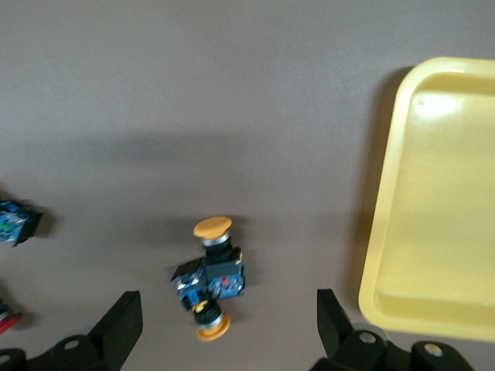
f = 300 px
To come in line with the gripper, the round cap at (212,228) has to travel across the image to the right.
In the image, the round cap at (212,228) is, relative to the yellow tray at (428,282), on the left.
